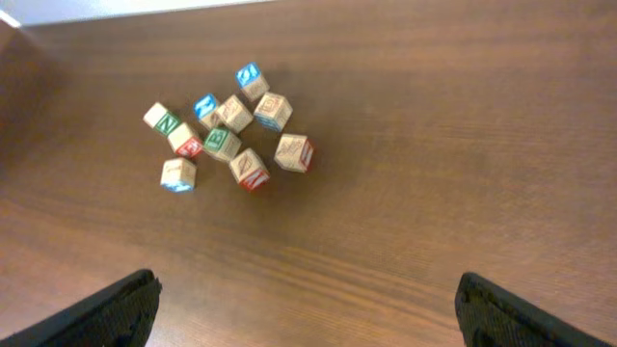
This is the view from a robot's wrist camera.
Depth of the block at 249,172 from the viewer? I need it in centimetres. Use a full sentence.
The block at 249,172 lies at roughly 35.2 centimetres from the camera.
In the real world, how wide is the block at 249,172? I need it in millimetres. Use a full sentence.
For the block at 249,172, the width is 35 millimetres.
